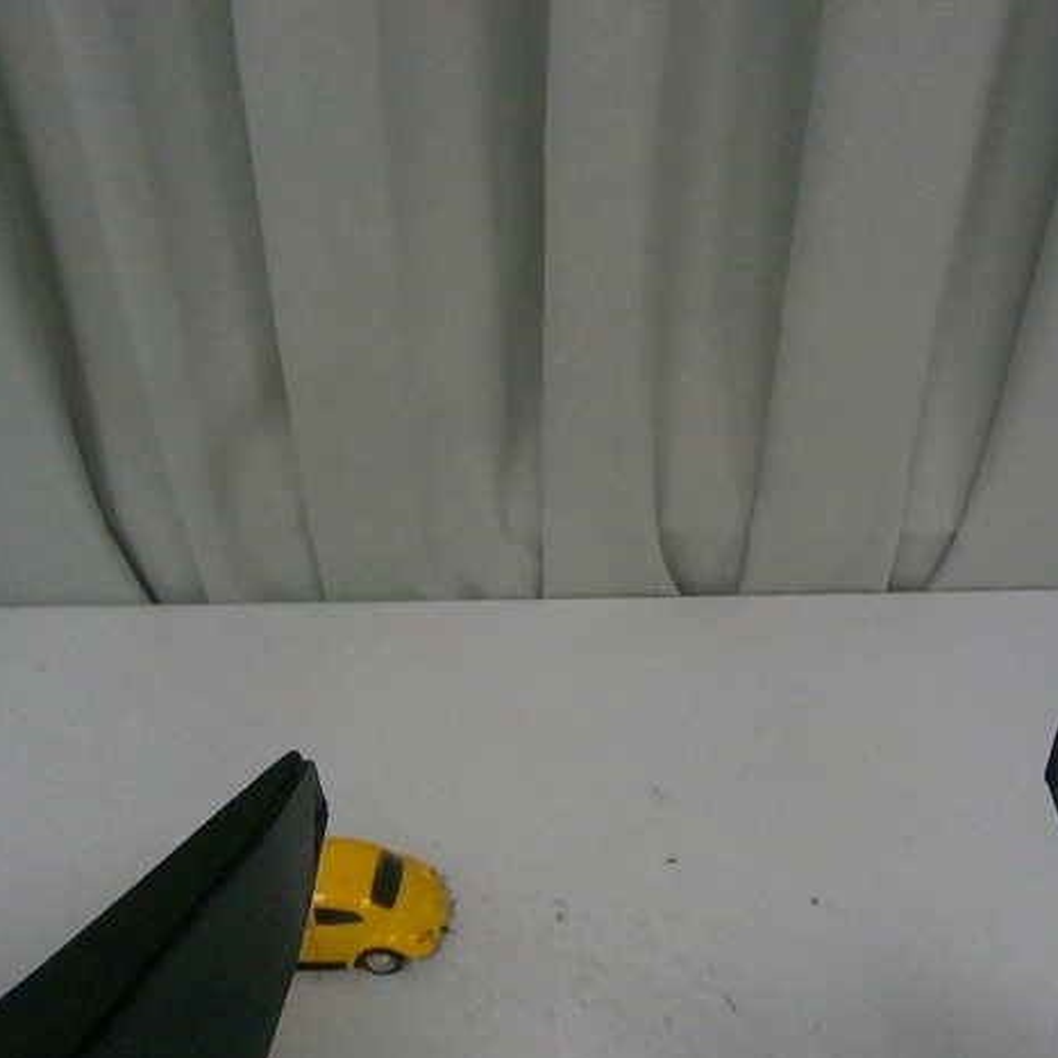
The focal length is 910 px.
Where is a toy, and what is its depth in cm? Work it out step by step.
Location: (373, 907)
Endpoints: (368, 968), (392, 852)
Span in pixels = sqrt((392 - 368)**2 + (968 - 852)**2) = 118 px
Real span ~ 4.6 cm
Depth = focal length * real span / span in pixels = 910 * 4.6 / 118 = 35.5 cm
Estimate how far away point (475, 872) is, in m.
0.411
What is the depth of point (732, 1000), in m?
0.354
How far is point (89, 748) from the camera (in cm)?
49.4
